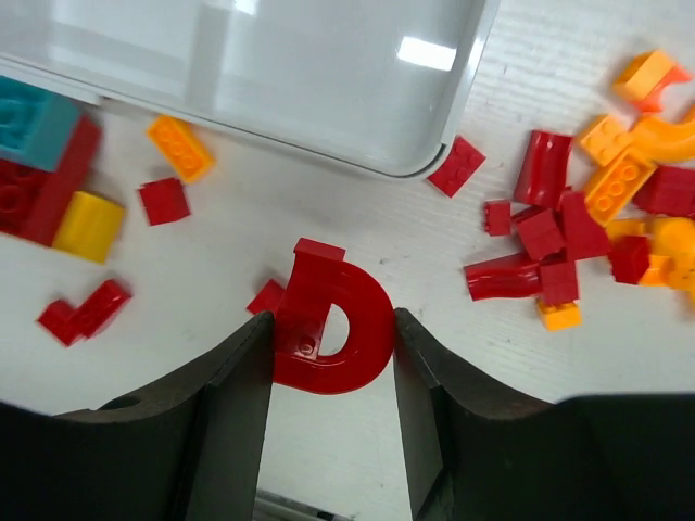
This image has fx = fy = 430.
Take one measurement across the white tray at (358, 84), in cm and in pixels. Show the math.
True span ≈ 16.3 cm
Opposite edges: (52, 89), (469, 89)
Apparent span = 469 − 52 = 417 px
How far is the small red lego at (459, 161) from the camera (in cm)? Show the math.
True span ≈ 2.4 cm
Opposite edges: (438, 188), (472, 146)
Apparent span = √((472 − 438)² + (188 − 146)²) = 54 px
Depth = focal length × true span ÷ apparent span = 430 × 2.4 ÷ 54 = 19.1 cm
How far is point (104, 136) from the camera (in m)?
0.216
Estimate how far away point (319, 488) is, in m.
0.272
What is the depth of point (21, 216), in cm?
19.1
